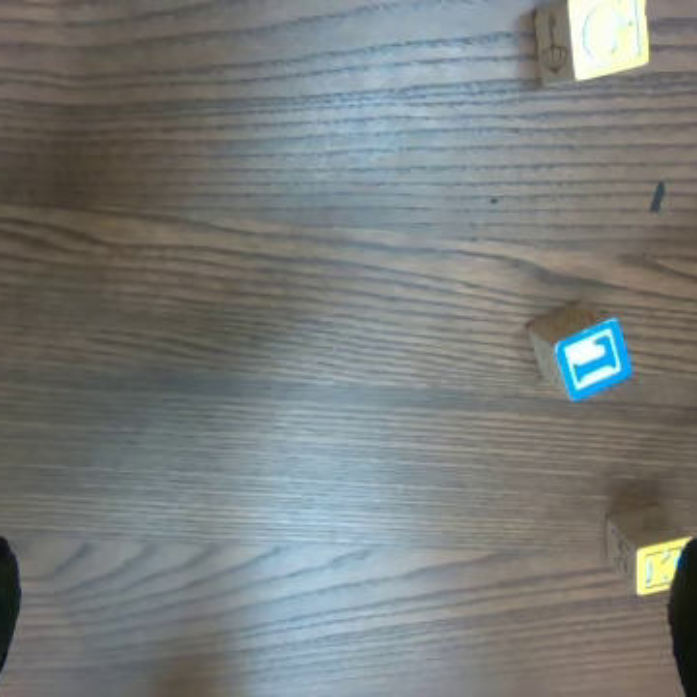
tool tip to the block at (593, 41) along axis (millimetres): 190
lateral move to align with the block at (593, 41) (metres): 0.10 right
